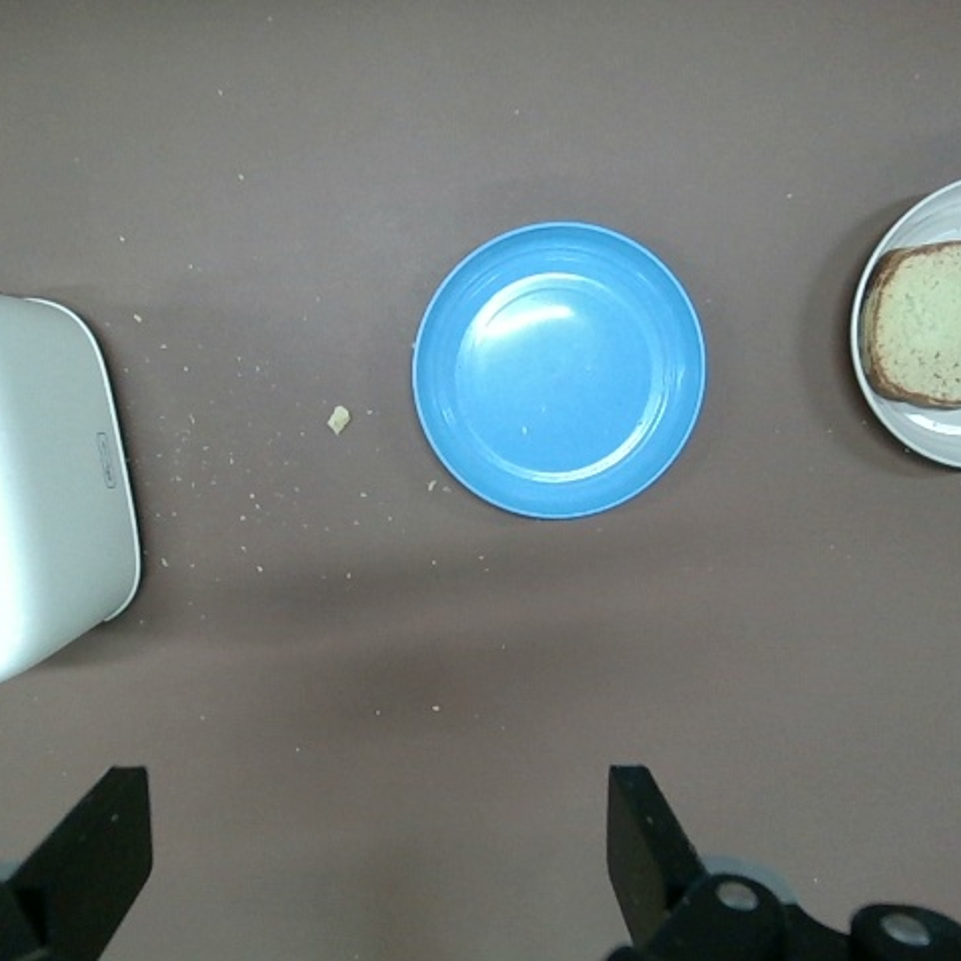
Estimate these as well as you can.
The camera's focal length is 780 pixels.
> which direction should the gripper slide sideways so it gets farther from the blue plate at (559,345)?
Left.
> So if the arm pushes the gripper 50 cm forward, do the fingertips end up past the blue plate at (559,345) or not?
Yes.
